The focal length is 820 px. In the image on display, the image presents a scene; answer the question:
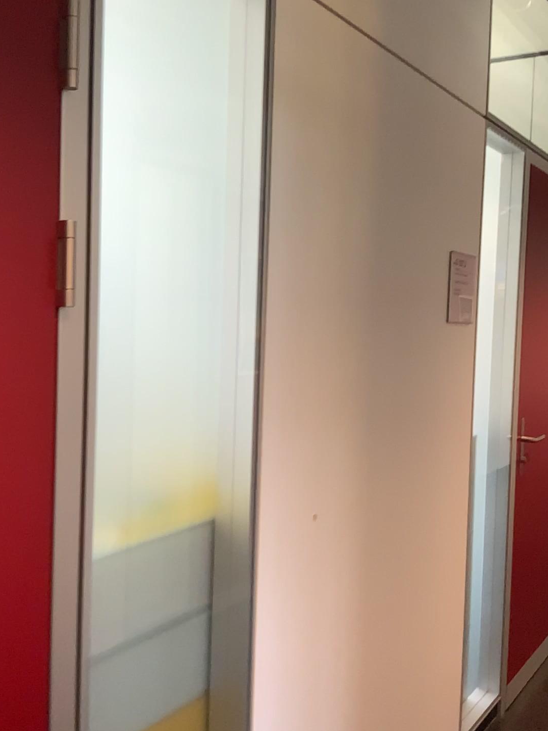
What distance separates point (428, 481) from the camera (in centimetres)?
242

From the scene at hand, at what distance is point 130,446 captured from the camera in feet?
4.75

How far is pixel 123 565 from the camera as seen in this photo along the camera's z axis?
1453 mm

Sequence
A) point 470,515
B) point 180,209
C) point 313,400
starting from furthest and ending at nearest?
point 470,515, point 313,400, point 180,209

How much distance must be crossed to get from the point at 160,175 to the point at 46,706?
89 cm

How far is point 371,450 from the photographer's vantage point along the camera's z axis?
80.9 inches

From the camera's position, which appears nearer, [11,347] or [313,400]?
[11,347]

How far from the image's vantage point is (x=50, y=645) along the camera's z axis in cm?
118

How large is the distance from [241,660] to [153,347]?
662 millimetres

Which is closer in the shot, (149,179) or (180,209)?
(149,179)

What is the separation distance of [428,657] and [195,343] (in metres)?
1.44

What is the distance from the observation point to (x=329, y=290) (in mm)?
1821

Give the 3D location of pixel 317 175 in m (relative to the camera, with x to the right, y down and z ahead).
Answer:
(0.09, -0.41, 1.74)

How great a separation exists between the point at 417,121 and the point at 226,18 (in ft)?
2.47

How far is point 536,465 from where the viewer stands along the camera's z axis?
134 inches

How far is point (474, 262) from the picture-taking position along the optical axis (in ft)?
8.78

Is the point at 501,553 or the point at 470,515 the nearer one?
the point at 470,515

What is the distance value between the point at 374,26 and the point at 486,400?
1.43 meters

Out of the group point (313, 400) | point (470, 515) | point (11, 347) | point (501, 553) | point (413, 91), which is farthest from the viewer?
point (501, 553)

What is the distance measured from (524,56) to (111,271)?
389cm

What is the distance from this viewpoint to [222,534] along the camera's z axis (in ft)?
5.39

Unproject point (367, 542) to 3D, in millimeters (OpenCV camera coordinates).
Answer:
(237, 448, 2072)

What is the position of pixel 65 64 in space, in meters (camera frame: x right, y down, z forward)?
(-0.29, -0.42, 1.13)
